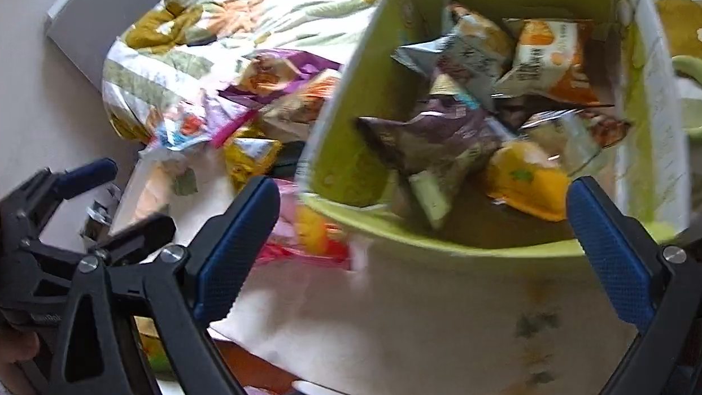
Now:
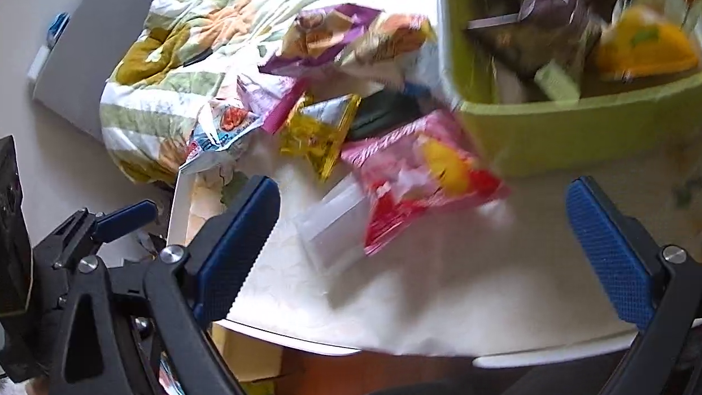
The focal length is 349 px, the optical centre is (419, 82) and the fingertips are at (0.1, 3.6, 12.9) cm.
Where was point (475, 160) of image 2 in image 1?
[339, 232]
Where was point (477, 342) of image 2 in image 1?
[307, 369]
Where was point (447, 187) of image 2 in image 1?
[307, 245]
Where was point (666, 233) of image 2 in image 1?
[496, 352]
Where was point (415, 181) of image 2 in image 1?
[284, 231]
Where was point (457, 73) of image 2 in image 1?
[319, 165]
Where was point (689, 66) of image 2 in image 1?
[556, 220]
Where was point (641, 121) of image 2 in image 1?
[476, 262]
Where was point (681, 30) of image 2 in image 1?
[572, 176]
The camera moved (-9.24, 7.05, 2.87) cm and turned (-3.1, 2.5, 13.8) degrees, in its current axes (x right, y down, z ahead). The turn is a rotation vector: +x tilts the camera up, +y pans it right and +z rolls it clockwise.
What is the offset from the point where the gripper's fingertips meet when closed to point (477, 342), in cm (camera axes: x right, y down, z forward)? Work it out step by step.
In image 1: (307, 369)
Lens distortion: too large to triangulate
Depth ~ 21.2 cm
Right of the camera ~ 4.5 cm
Down from the camera ~ 20.1 cm
From the fingertips = (right, down, depth) - fingertips = (4.5, 20.1, 21.2) - (0.1, 3.6, 12.9) = (4.4, 16.5, 8.3) cm
Between the fingers? no
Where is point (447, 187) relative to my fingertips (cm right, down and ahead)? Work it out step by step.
In image 1: (307, 245)
Lens distortion: too large to triangulate
Depth ~ 23.2 cm
Right of the camera ~ 1.9 cm
Down from the camera ~ 7.2 cm
From the fingertips = (right, down, depth) - fingertips = (1.9, 7.2, 23.2) - (0.1, 3.6, 12.9) = (1.8, 3.6, 10.3) cm
Between the fingers? no
